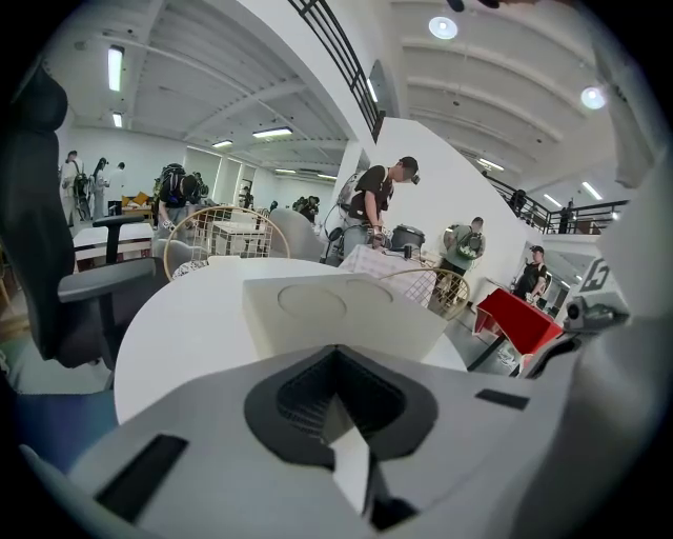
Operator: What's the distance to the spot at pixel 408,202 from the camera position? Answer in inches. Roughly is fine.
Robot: 122 inches
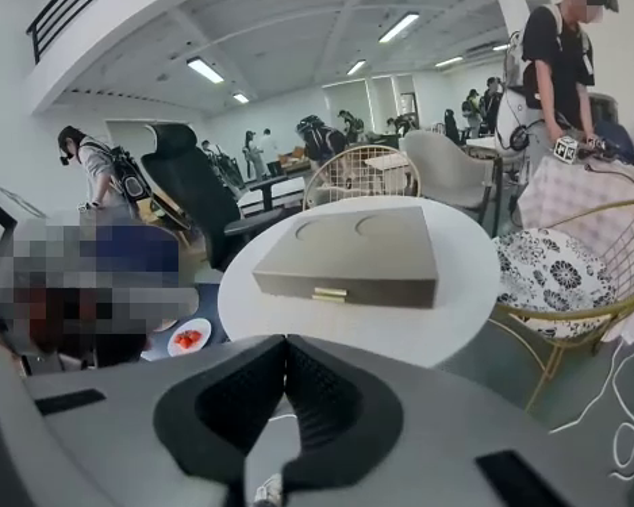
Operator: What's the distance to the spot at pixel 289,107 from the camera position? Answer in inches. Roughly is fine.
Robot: 177 inches
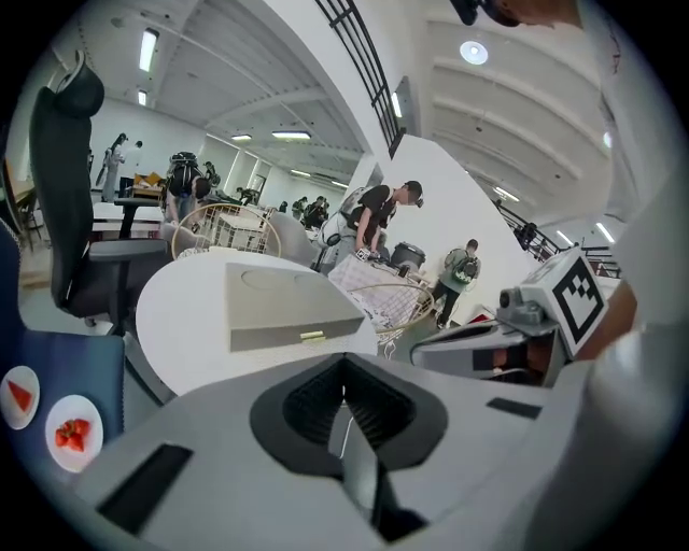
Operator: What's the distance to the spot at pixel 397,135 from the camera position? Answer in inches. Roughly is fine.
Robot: 125 inches
